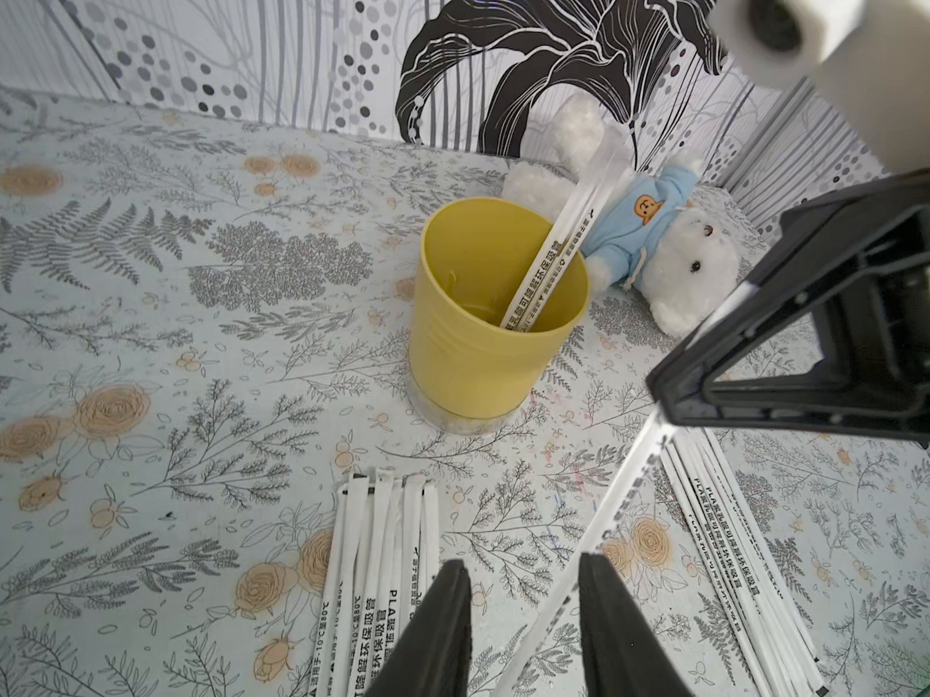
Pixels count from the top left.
By my estimate, the yellow cup seen at (487, 337) is 23 cm from the camera.
